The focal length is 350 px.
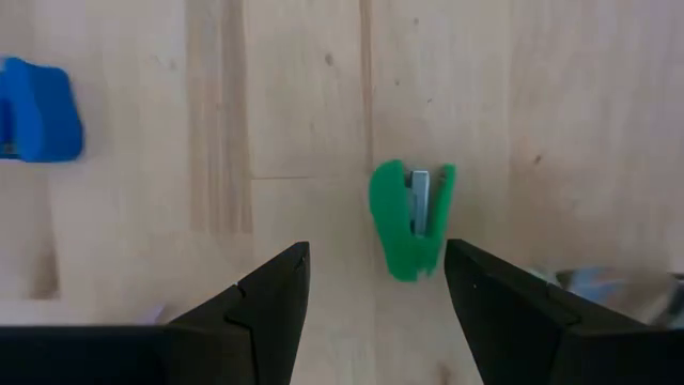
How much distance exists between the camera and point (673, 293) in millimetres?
112

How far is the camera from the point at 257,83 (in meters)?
0.132

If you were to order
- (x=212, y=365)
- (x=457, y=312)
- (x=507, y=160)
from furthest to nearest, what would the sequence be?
(x=507, y=160)
(x=457, y=312)
(x=212, y=365)

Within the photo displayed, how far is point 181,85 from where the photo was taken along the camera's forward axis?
138 millimetres

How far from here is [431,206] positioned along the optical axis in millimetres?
121

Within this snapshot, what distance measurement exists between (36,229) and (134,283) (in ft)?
0.179

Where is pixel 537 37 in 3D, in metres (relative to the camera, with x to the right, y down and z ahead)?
(0.065, -0.052, 0.114)

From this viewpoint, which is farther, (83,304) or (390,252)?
(83,304)

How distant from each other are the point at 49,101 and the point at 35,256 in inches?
2.92

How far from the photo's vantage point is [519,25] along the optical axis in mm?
115

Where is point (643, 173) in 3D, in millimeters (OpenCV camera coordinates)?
(98, -6, 111)

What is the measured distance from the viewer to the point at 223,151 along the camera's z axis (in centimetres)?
13.7

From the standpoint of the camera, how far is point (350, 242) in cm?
13.0

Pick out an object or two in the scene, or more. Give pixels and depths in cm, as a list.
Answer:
- small green staple remover [412, 217]: 11.7 cm

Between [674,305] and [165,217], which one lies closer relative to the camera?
[674,305]

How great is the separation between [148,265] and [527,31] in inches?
6.76

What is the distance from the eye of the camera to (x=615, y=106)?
111 mm

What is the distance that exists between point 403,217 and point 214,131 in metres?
0.082
